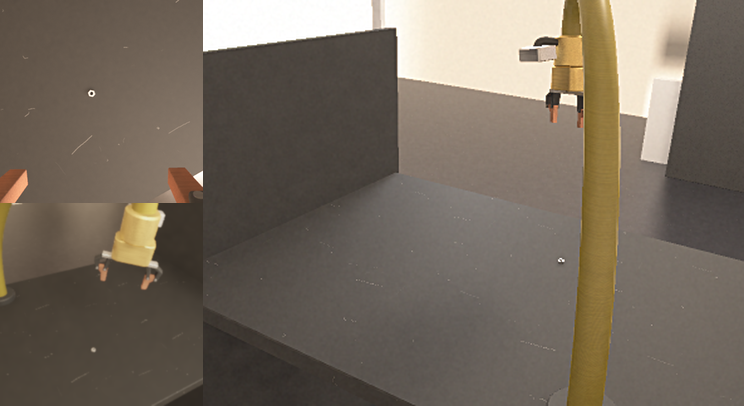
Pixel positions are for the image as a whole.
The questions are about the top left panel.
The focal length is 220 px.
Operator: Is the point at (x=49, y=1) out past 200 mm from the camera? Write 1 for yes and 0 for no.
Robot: 1
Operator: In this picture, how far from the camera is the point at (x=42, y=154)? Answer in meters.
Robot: I'd say 0.39 m.
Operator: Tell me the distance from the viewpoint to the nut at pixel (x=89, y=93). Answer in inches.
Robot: Close to 14 in.
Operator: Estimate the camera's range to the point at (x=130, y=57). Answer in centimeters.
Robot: The depth is 34 cm.
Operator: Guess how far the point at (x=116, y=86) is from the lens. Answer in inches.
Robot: It's about 14 in away.
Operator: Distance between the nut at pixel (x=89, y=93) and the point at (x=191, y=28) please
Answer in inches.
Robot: They're about 7 in apart.
